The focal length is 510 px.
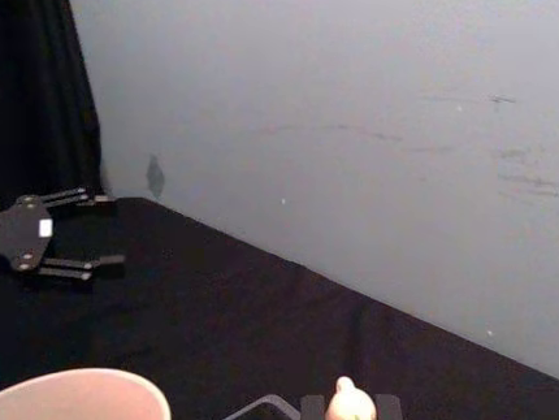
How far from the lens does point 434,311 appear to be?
490mm

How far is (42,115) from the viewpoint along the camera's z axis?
3.203 ft

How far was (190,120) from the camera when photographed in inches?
29.63

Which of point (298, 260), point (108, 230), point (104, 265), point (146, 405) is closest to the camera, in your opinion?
point (146, 405)

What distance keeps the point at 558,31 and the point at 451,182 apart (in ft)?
0.47

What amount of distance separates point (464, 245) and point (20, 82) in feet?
2.81

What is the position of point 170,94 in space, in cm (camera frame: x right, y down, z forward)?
(-15.6, -16.8, 77.8)

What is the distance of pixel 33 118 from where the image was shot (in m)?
0.99

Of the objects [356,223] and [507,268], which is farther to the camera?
[356,223]

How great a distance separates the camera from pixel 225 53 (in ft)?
2.13

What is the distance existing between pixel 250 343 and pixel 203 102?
0.37 m

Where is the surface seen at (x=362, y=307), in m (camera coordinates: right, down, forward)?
(0.086, 0.102, 0.523)

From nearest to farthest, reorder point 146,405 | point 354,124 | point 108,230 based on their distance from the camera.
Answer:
point 146,405, point 354,124, point 108,230

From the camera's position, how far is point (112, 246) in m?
0.73

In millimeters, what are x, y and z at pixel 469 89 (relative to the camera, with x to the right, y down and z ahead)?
(154, -98, 408)

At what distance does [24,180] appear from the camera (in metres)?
1.01

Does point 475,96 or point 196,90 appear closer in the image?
point 475,96

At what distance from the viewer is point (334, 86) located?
0.52 meters

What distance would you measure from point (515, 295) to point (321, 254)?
0.787 ft

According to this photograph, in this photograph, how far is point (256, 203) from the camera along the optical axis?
68.0cm

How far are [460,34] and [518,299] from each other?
0.735ft

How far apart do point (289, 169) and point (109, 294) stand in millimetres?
252

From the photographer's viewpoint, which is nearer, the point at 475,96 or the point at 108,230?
the point at 475,96
